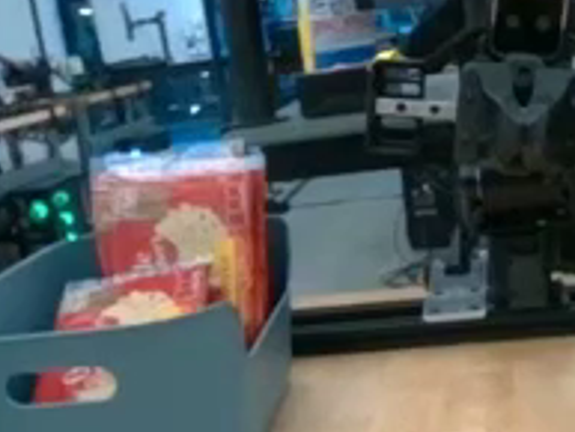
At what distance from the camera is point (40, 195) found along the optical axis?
492.5cm

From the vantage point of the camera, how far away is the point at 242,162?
696mm

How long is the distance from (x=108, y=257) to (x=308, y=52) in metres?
0.715

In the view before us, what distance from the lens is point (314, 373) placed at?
28.50 inches

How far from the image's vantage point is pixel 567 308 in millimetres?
730

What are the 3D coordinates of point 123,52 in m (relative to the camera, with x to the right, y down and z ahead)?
(-0.845, -0.841, 5.297)

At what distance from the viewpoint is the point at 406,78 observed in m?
0.597

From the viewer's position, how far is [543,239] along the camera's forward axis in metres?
0.744

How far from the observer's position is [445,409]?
621mm

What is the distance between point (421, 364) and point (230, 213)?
18.1cm

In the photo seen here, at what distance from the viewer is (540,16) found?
0.583m

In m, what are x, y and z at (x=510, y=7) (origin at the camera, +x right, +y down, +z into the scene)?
(0.135, -0.124, 0.587)

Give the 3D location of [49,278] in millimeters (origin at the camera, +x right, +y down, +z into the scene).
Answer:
(-170, 47, 712)

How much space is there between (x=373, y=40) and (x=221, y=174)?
2.120 ft

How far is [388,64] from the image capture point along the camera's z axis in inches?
23.48
